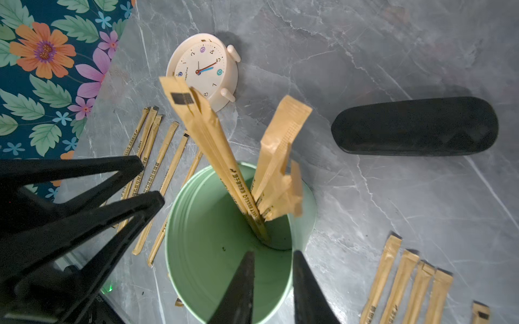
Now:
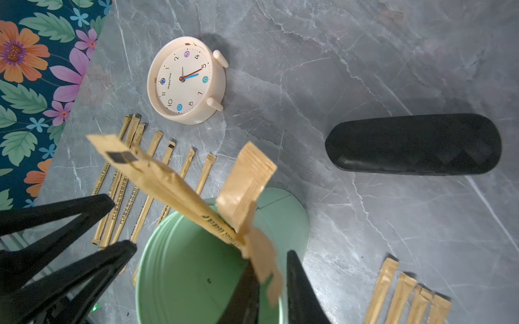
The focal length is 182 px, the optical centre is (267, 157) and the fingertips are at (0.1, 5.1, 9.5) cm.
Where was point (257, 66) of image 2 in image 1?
[267, 60]
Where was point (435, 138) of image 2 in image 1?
[436, 119]
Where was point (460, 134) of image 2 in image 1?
[459, 115]
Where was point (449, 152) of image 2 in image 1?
[450, 132]
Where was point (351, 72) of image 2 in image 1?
[355, 63]
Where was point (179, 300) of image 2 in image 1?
[199, 257]
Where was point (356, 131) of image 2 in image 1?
[361, 115]
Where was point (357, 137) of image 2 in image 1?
[363, 121]
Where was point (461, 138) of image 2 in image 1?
[460, 119]
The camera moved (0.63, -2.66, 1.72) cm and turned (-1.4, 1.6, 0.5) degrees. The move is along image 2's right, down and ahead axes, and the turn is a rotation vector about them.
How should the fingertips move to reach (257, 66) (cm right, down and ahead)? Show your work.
In image 1: (267, 60)
Lens distortion: small, but non-square pixels can throw off triangulation
Depth ≈ 28.7 cm
Right of the camera ≈ -1.6 cm
Down from the camera ≈ -13.5 cm
From the fingertips = (right, down, depth) - fingertips = (-1.6, -13.5, 28.7) - (0.1, 5.1, 9.5) = (-1.7, -18.6, 19.2) cm
Between the fingers? no
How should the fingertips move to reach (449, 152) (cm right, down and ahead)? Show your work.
In image 1: (450, 132)
Lens distortion: small
With the camera's turn undone = (450, 132) rotated by (1.4, -1.6, -0.5) degrees = (440, 127)
Parallax in y = 127 - 152 = -25 px
Pixels from centre = 127 - 157 = -30 px
Depth = (focal length · move down - pixels from centre · move ahead) / parallax = (182 · (-2.66) - (-30) · 1.72) / (-25) = (-484.12 - (-51.6)) / (-25) = -432.52 / (-25) = 17.3 cm
Right of the camera = (x - centre x) · depth / focal length = (449 - 267) · 17.3 / 182 = 17.3 cm
Down from the camera = (y - centre y) · depth / focal length = (152 - 157) · 17.3 / 182 = -0.5 cm
From the fingertips = (right, down, depth) - fingertips = (17.3, -0.5, 17.3) - (0.1, 5.1, 9.5) = (17.2, -5.6, 7.8) cm
Between the fingers? no
